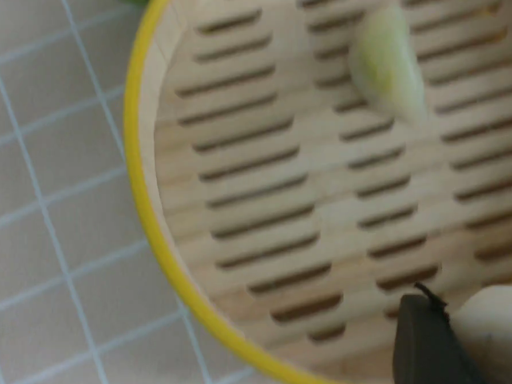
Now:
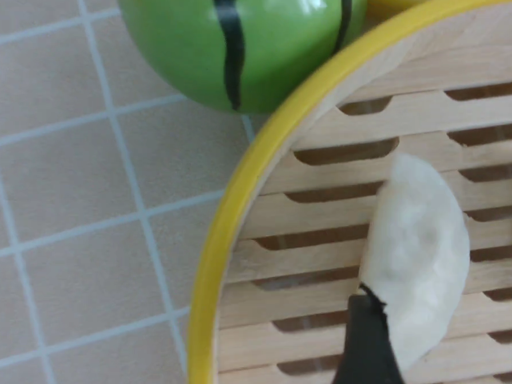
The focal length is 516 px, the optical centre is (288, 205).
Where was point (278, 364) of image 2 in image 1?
[198, 173]
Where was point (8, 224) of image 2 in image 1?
[22, 123]
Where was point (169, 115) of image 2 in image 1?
[119, 42]
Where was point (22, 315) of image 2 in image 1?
[38, 179]
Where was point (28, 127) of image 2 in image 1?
[28, 59]
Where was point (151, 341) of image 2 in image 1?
[124, 187]
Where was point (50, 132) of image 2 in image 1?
[43, 61]
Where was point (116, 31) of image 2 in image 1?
out of view
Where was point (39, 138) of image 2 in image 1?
[36, 66]
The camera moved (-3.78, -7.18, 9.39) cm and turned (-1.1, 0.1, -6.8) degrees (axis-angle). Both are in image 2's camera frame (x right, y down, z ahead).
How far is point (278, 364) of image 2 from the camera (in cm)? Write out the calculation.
Match in image 1: (198, 173)
Lens distortion: small
Corrected for the turn = (198, 173) rotated by (1.1, -0.1, 6.8) degrees = (202, 153)
Disparity in y = 153 - 364 = -211 px
Pixels from centre = 153 - 205 = -52 px
Depth = (focal length * move down - pixels from centre * move ahead) / disparity = (516 * (-7.18) - (-52) * 9.39) / (-211) = (-3704.88 - (-488.28)) / (-211) = -3216.6 / (-211) = 15.2 cm
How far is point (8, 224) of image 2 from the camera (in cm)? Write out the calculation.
Match in image 1: (22, 123)
Lens distortion: small
Corrected for the turn = (22, 123) rotated by (1.1, -0.1, 6.8) degrees = (32, 82)
Disparity in y = 82 - 224 = -142 px
Pixels from centre = 82 - 205 = -123 px
Depth = (focal length * move down - pixels from centre * move ahead) / disparity = (516 * (-7.18) - (-123) * 9.39) / (-142) = (-3704.88 - (-1154.97)) / (-142) = -2549.91 / (-142) = 18.0 cm
